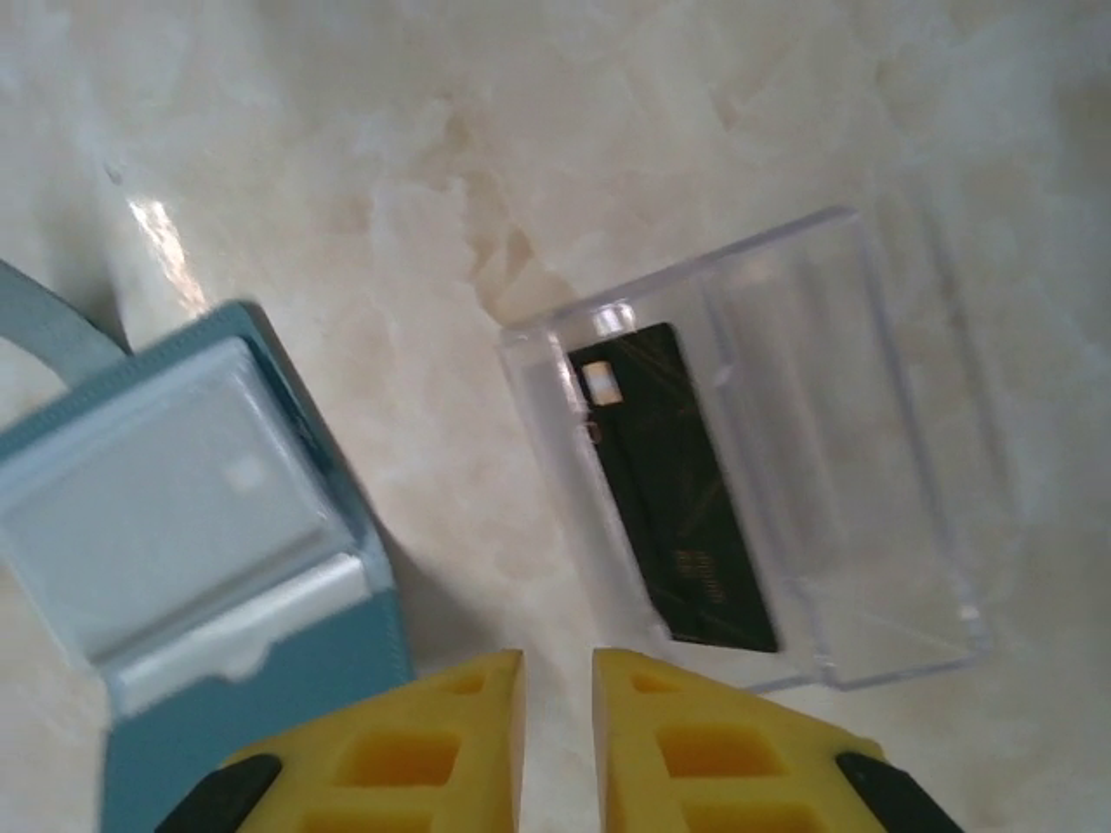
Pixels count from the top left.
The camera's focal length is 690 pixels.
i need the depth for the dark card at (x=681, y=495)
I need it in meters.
Its depth is about 0.169 meters.

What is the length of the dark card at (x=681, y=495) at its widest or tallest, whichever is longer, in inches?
My estimate is 3.3 inches.

